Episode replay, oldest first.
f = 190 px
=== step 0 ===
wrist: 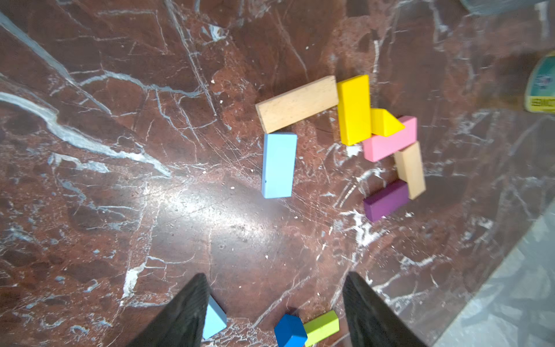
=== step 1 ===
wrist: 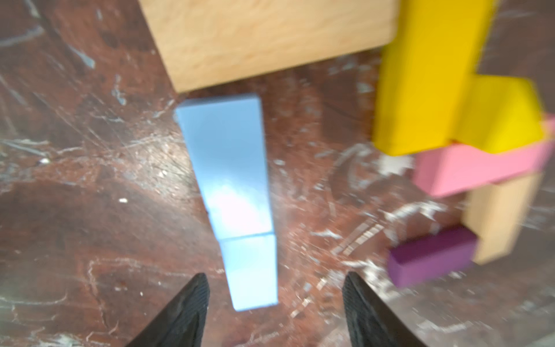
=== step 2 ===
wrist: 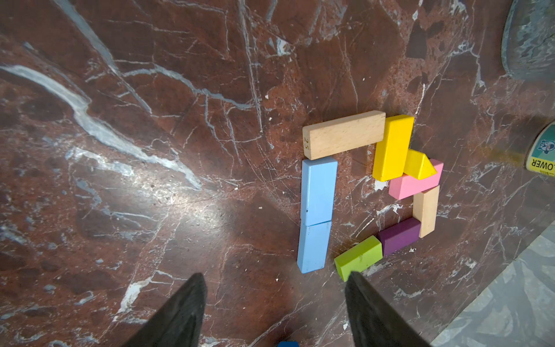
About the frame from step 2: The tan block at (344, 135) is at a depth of 16.7 cm.
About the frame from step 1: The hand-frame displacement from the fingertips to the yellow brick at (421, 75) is 5.5 cm to the right, 8.5 cm up and 1.9 cm forward.
